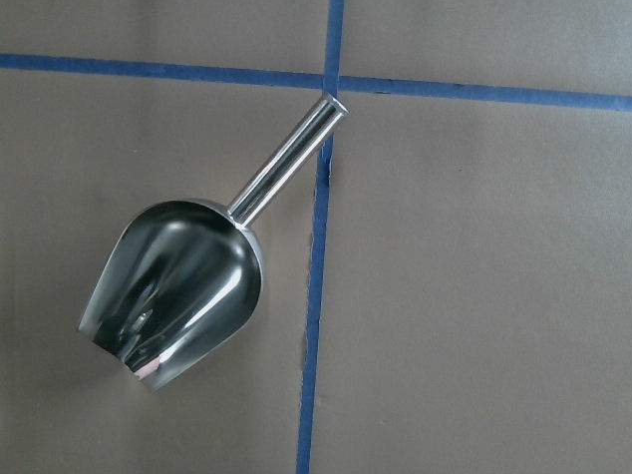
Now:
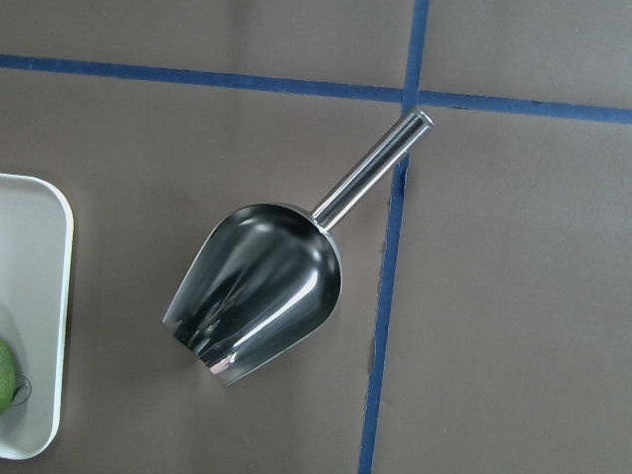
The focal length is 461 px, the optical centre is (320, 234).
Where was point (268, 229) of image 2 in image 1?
[185, 225]
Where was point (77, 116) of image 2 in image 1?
out of view
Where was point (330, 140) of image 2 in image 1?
[250, 129]
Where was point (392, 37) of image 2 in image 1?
[309, 20]
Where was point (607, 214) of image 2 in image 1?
[532, 196]
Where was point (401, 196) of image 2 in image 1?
[326, 185]
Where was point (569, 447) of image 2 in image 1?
[504, 430]
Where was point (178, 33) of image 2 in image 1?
[81, 19]
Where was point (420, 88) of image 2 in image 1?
[340, 73]
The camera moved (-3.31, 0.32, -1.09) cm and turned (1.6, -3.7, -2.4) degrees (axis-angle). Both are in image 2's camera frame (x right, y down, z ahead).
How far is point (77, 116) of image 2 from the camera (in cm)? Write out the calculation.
Match in image 1: out of view, so can't triangulate
Depth ≈ 35.2 cm
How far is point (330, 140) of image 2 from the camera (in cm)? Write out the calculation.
Match in image 1: (250, 129)
Lens distortion: small
With the camera's turn undone = (250, 129) rotated by (-1.6, 3.7, 2.4) degrees = (285, 141)
Disparity in x = 285 − 330 = -45 px
Pixels from centre = 285 − 320 = -35 px
Depth = (focal length × move right − pixels from centre × move ahead) / disparity = (461 × (-3.31) − (-35) × (-1.09)) / (-45) = (-1525.91 − 38.15) / (-45) = -1564.06 / (-45) = 34.8 cm
